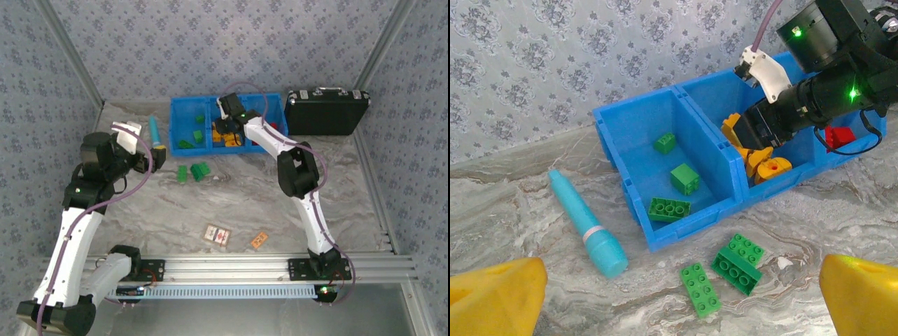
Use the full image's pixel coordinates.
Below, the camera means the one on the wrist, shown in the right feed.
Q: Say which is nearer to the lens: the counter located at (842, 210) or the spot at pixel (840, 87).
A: the spot at pixel (840, 87)
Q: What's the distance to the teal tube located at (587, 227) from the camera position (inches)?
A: 15.9 in
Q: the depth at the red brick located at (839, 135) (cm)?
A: 51.6 cm
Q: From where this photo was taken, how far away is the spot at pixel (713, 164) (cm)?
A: 43.2 cm
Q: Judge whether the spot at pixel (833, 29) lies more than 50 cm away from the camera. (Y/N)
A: N
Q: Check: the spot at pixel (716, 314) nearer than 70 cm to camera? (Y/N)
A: Y
